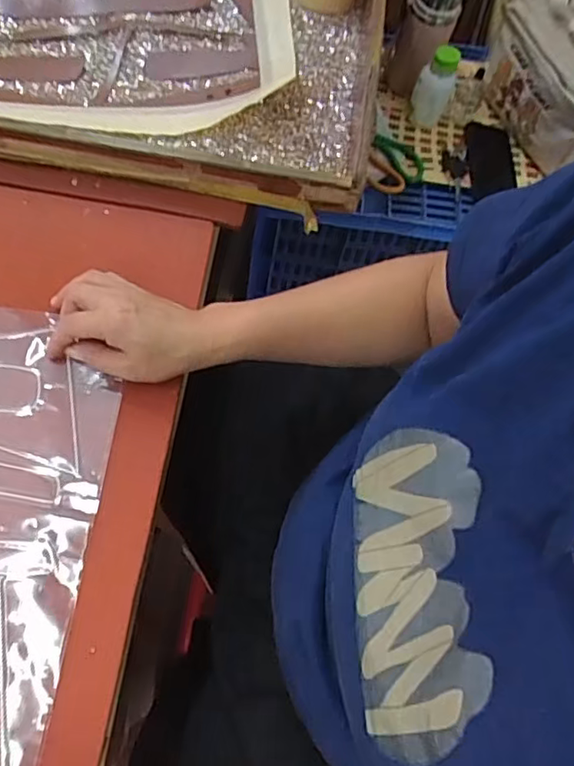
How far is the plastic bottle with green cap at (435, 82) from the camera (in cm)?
94.6
